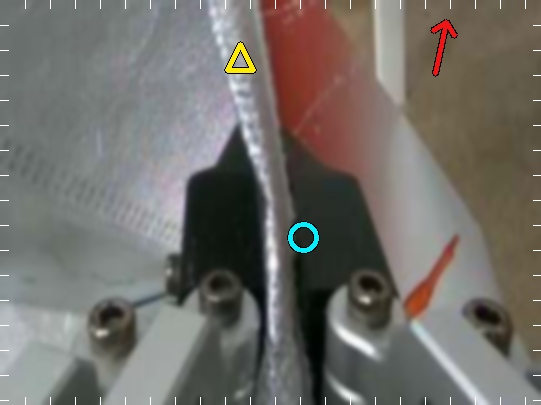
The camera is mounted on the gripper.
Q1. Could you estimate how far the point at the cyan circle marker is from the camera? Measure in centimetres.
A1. 10.7

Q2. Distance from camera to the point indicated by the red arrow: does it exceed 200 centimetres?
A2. No.

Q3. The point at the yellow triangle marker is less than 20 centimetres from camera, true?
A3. Yes.

